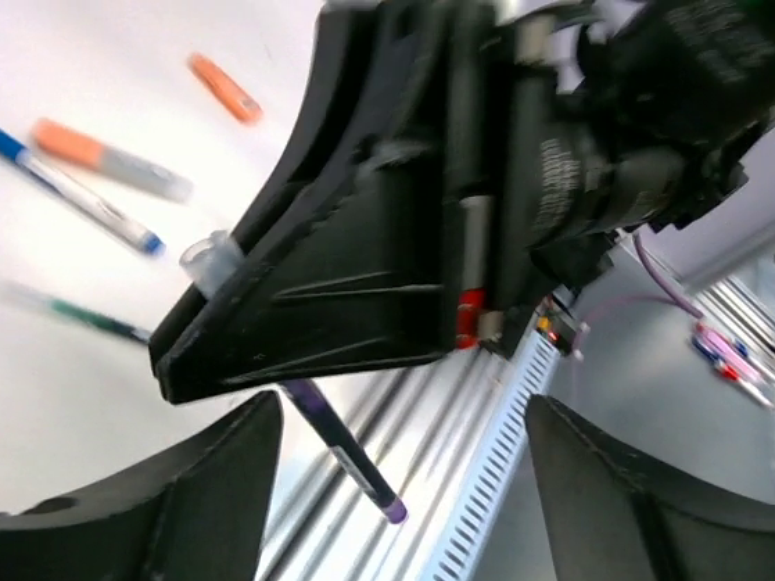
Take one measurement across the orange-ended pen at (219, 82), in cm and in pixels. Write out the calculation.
Physical span: about 9.2 cm
Edge pixels: (192, 55), (257, 120)
Span in pixels = sqrt((257 - 192)^2 + (120 - 55)^2) = 92 px
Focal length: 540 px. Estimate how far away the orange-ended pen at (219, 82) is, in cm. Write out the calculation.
Distance = focal length * physical span / span in pixels = 540 * 9.2 / 92 = 54.0 cm
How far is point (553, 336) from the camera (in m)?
0.630
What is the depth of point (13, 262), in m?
0.369
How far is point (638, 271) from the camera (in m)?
0.799
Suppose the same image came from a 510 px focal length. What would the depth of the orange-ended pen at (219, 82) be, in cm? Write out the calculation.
Distance = focal length * physical span / span in pixels = 510 * 9.2 / 92 = 51.0 cm
